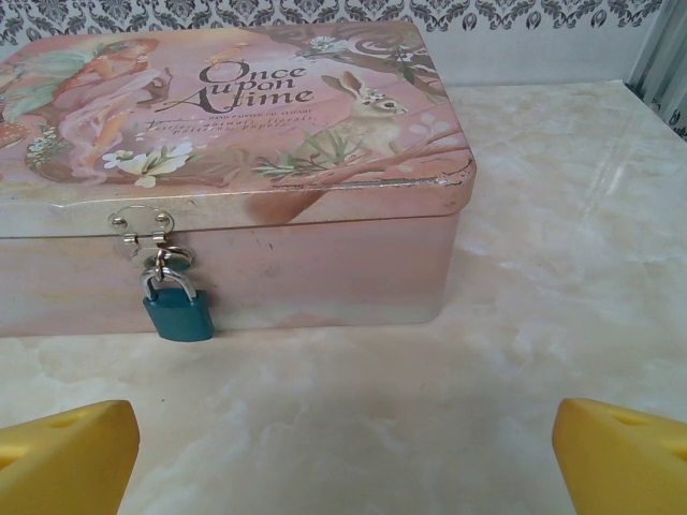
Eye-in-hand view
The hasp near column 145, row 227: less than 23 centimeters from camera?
Yes.

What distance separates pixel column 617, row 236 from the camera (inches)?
About 9.7 inches.

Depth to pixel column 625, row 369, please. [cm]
About 18.8 centimeters.

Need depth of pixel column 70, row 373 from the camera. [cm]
19.5 centimeters from the camera.

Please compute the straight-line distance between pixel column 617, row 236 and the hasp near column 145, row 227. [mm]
~252 millimeters

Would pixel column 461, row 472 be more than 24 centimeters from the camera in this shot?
No.

